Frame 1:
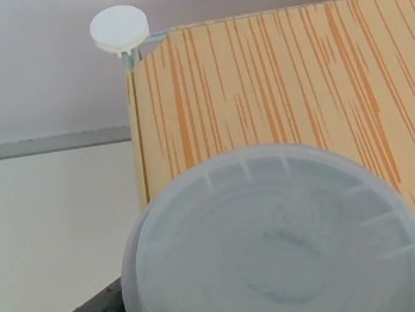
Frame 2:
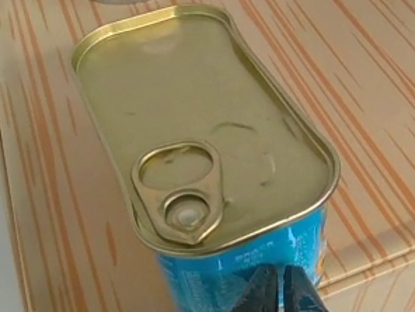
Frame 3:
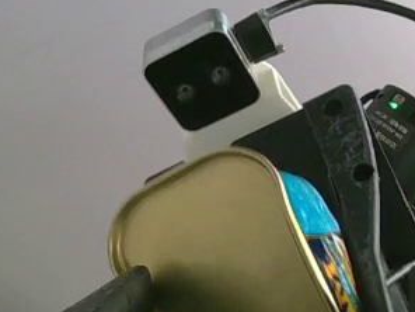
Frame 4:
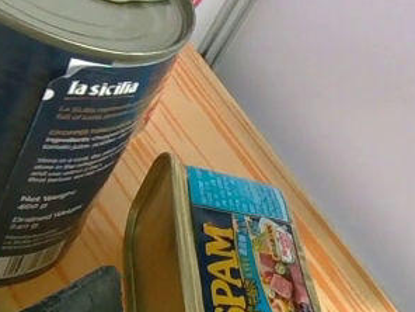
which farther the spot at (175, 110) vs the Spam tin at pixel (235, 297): the spot at (175, 110)
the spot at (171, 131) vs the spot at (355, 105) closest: the spot at (171, 131)
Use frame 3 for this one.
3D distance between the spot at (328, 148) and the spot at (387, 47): 56.8 centimeters
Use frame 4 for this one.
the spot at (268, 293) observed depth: 17.4 centimeters
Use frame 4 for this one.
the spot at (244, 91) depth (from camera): 94.1 centimeters
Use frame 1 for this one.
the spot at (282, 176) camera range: 12.3 centimeters
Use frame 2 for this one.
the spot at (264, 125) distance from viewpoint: 15.1 centimeters
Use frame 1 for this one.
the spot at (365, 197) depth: 11.9 centimeters
